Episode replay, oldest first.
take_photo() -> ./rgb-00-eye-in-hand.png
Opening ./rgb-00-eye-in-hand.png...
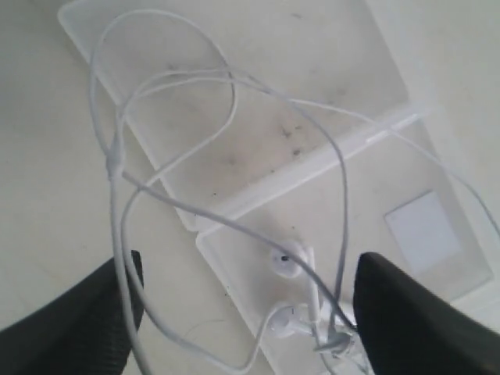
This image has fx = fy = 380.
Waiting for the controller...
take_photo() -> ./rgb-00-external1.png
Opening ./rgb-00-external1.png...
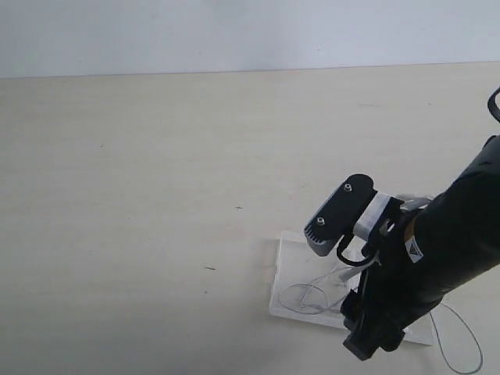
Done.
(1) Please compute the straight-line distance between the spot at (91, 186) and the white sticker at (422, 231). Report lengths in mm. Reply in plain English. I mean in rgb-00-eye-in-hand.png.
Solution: Around 147 millimeters, point to point.
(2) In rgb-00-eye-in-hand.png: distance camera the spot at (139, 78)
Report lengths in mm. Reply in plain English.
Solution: The spot at (139, 78) sits about 158 millimeters away.
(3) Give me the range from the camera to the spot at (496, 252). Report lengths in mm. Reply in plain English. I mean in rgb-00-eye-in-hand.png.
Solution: Somewhere near 180 millimeters.
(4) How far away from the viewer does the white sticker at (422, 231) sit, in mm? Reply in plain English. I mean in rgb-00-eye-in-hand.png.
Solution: Estimated at 175 millimeters.
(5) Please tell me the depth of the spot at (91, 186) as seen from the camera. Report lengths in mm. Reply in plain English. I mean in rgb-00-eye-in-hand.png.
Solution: Its depth is about 163 millimeters.
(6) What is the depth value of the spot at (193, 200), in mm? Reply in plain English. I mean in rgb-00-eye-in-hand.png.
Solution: The spot at (193, 200) sits about 166 millimeters away.
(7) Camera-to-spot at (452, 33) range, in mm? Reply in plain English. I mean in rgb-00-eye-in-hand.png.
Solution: 164 millimeters or so.
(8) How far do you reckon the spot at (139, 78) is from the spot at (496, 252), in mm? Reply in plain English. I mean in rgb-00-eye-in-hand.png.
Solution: Roughly 177 millimeters in a straight line.
